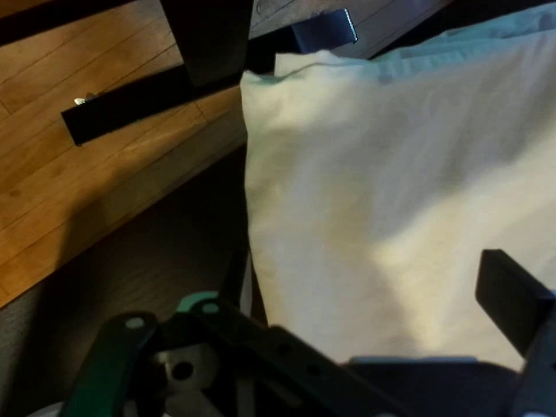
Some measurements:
- What's the distance to the point at (x=145, y=295) from the camera position (meters)? Number only.
= 0.293
- the camera and the point at (x=248, y=288) more than 0.06 m apart? (yes/no)
= yes
- is the camera less than 0.2 m away from the point at (x=179, y=203)
(yes/no)
= no
- How far off is the point at (x=56, y=347) from whoever took this picture (meters)? Number only.
= 0.291
- Which sits further from the lens, the point at (x=80, y=244) or the point at (x=514, y=91)?
= point at (x=80, y=244)
- What's the depth of the point at (x=199, y=122) in this frame (meters)? Number only.
= 1.056
